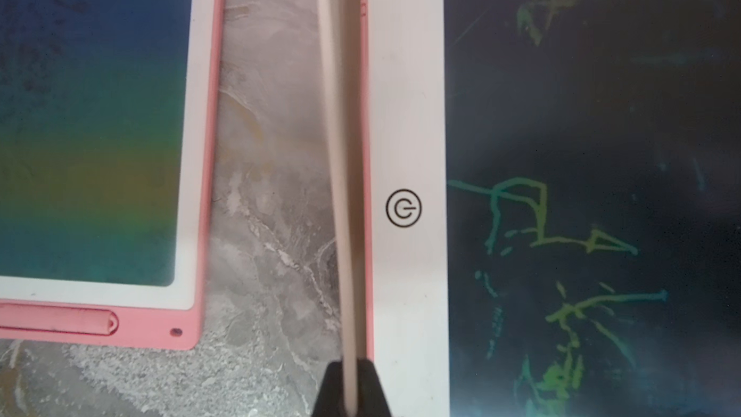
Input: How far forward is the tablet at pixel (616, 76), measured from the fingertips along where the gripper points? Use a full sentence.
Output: Measured along the approach axis, the fingertips are short of the tablet at pixel (616, 76) by 6.8 cm.
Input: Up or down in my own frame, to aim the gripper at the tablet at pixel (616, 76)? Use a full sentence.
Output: To aim directly at the tablet at pixel (616, 76), the end effector must shift, in its own frame, up.
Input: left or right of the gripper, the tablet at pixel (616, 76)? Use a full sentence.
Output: The side of the gripper that the tablet at pixel (616, 76) is on is the right.
